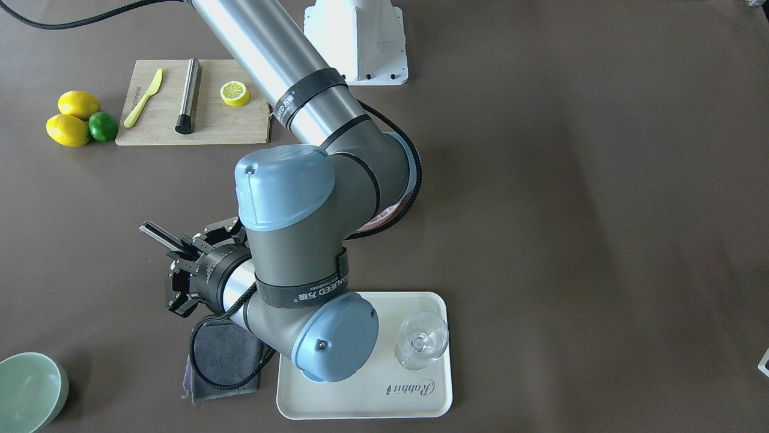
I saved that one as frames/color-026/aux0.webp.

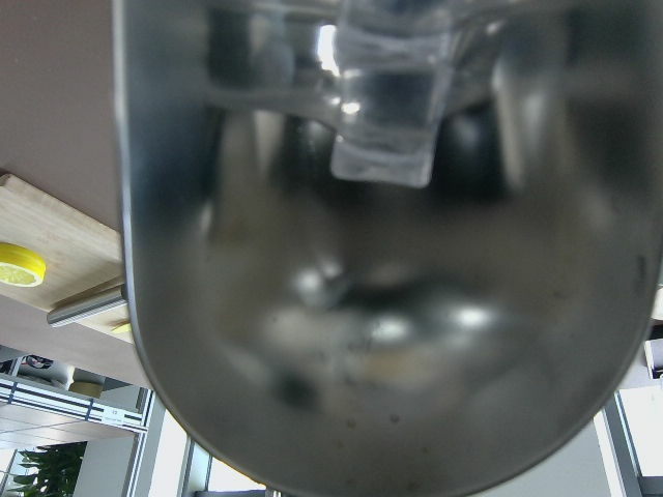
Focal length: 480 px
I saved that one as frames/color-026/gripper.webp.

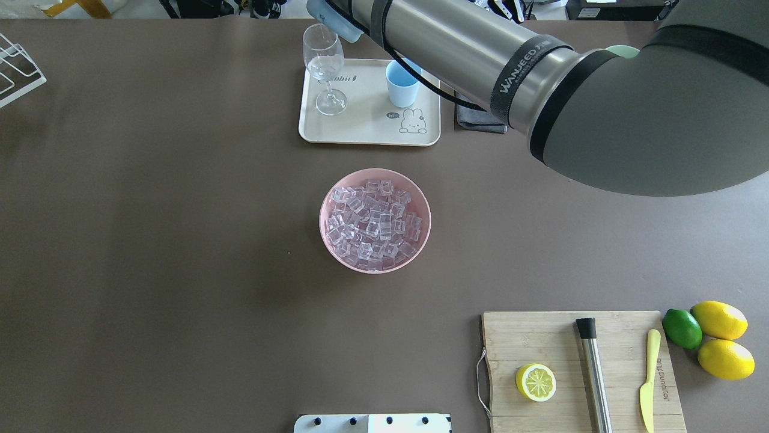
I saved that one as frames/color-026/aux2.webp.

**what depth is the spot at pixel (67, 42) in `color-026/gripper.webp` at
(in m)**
0.318

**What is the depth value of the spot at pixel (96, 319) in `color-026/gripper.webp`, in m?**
0.679

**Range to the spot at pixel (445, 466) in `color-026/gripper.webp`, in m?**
0.207

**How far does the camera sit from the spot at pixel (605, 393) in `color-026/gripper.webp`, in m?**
0.225

